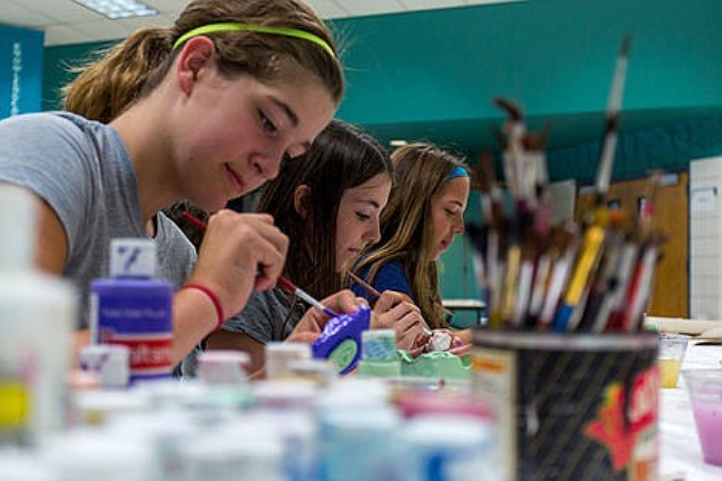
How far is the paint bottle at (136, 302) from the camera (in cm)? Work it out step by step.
Endpoints: (131, 239), (130, 383)
Physical size ≈ 10.2 cm
Size in pixels = √((131 - 130)² + (383 - 239)²) = 144 px
Focal length ≈ 750 px
Distance = focal length · physical size / size in pixels = 750 · 10.2 / 144 = 53.1 cm
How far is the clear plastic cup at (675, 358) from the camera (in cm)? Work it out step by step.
Endpoints: (675, 334), (669, 388)
Physical size ≈ 11.1 cm
Size in pixels = √((675 - 669)² + (388 - 334)²) = 54 px
Distance = focal length · physical size / size in pixels = 750 · 11.1 / 54 = 154.2 cm
